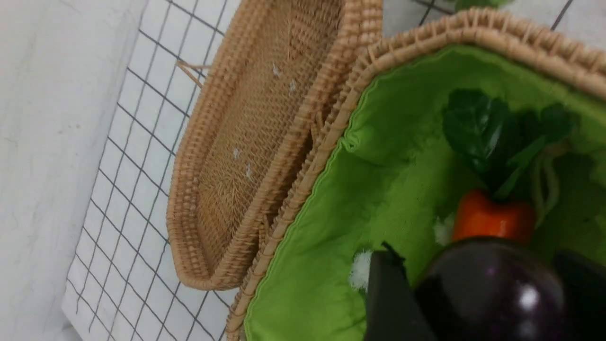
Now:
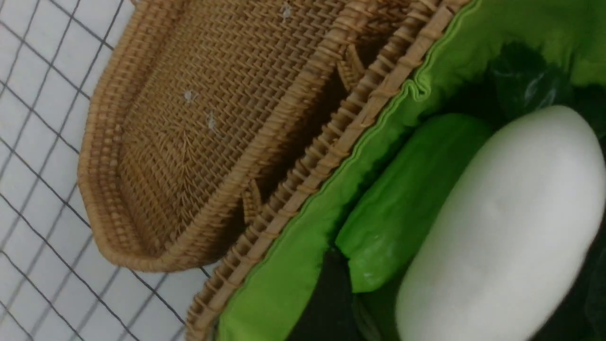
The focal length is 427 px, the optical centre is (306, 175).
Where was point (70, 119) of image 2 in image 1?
[166, 175]
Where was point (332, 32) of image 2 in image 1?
[303, 106]
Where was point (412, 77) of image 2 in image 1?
[343, 136]
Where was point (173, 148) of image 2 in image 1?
[227, 194]
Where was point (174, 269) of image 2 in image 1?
[222, 287]
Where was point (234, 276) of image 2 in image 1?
[247, 288]
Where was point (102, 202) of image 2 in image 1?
[182, 239]
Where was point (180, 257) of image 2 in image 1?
[223, 278]
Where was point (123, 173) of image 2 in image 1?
[199, 215]
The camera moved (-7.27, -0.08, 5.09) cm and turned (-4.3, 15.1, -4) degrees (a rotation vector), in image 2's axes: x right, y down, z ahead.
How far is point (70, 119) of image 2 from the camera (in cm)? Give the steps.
In image 1: (166, 175)
Lens distortion: small
With the camera's turn undone = (166, 175) rotated by (4.3, -15.1, 4) degrees = (27, 125)
Shift in x = 27 − 70 = -43 px
Pixels from centre = 27 − 306 = -279 px
Depth = (focal length × move right − pixels from centre × move ahead) / shift = (427 × (-7.27) − (-279) × 5.09) / (-43) = (-3104.29 − (-1420.11)) / (-43) = -1684.18 / (-43) = 39.2 cm
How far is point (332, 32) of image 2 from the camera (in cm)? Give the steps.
In image 1: (303, 106)
Lens distortion: small
With the camera's turn undone = (303, 106) rotated by (4.3, -15.1, 4) degrees = (193, 65)
Shift in x = 193 − 332 = -139 px
Pixels from centre = 193 − 306 = -113 px
Depth = (focal length × move right − pixels from centre × move ahead) / shift = (427 × (-7.27) − (-113) × 5.09) / (-139) = (-3104.29 − (-575.17)) / (-139) = -2529.12 / (-139) = 18.2 cm
